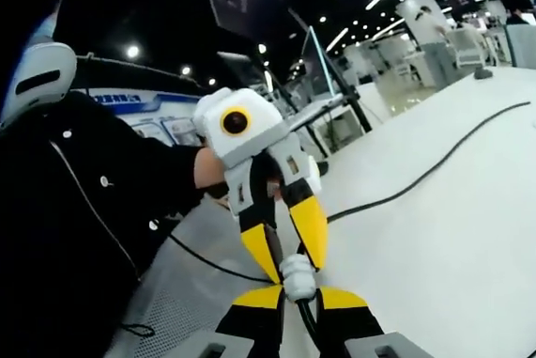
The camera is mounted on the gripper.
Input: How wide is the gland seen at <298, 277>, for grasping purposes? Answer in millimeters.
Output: 20 millimeters
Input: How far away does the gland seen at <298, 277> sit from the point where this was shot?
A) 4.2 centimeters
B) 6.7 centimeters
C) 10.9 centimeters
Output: C) 10.9 centimeters
